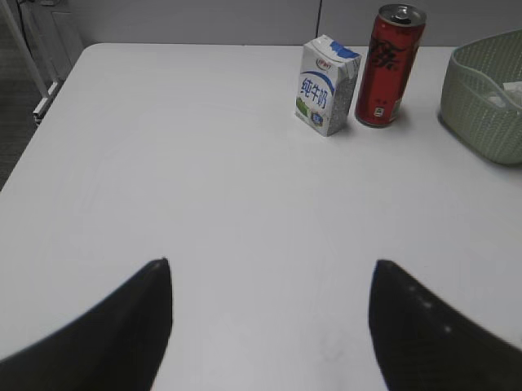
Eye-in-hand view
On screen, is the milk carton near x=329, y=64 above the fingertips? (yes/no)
yes

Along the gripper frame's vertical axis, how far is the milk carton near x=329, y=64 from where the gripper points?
up 35 millimeters

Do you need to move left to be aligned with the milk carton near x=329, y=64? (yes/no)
no

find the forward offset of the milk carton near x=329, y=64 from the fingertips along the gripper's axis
360 millimeters

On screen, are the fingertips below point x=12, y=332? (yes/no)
no

